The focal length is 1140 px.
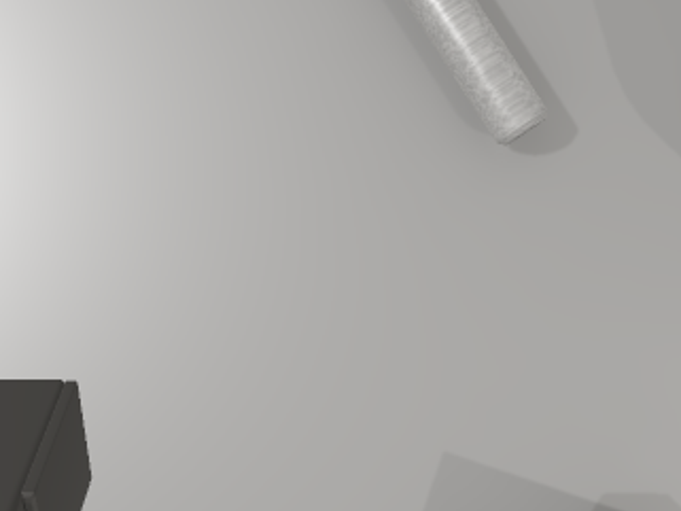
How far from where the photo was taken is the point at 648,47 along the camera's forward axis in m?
0.22

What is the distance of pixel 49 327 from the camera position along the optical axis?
0.22 m

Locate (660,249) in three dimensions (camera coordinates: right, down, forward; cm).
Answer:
(6.2, -0.1, 21.6)

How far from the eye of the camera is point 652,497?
0.21 metres

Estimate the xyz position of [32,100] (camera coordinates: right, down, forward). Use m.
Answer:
(-0.058, -0.029, 0.219)

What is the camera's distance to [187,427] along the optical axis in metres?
0.22

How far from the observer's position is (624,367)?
0.707 ft

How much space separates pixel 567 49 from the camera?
0.716 ft

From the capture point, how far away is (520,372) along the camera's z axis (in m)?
0.22

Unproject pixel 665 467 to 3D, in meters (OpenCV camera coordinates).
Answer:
(0.062, 0.041, 0.214)

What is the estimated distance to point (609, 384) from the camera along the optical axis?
0.21 m

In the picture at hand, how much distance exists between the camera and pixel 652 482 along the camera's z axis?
0.703 ft
